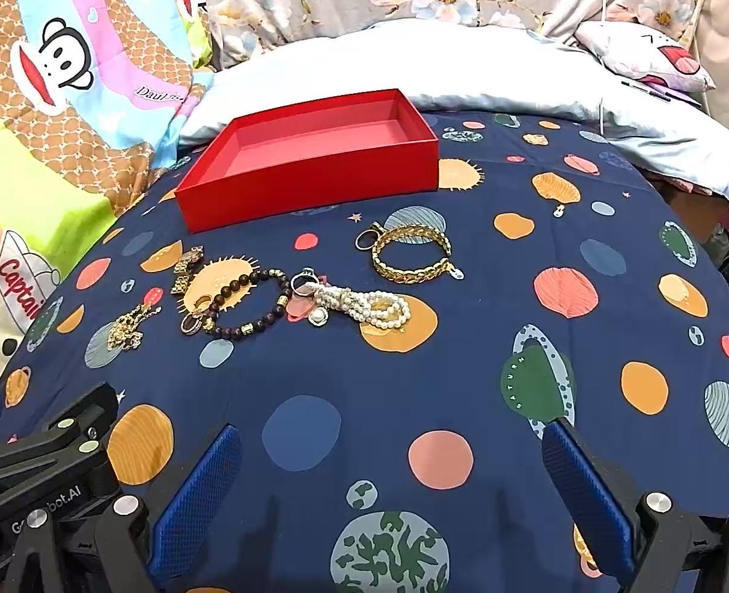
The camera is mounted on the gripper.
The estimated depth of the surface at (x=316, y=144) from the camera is 46 cm.
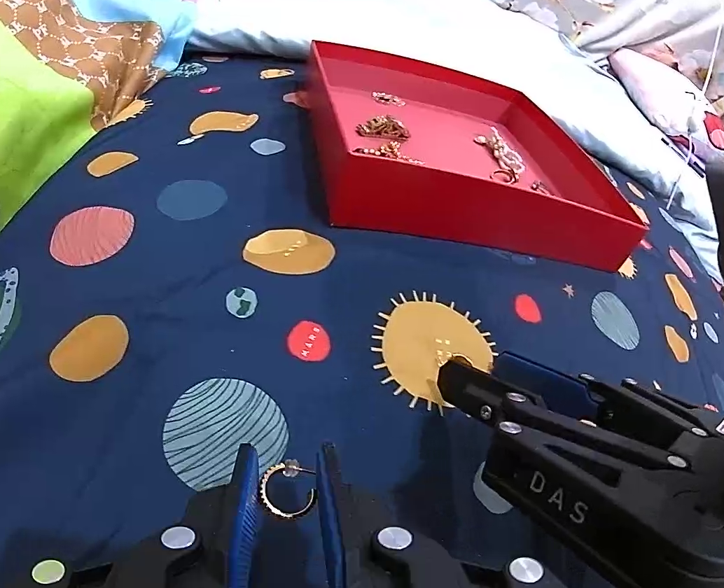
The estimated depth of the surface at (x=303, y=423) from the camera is 16 cm.
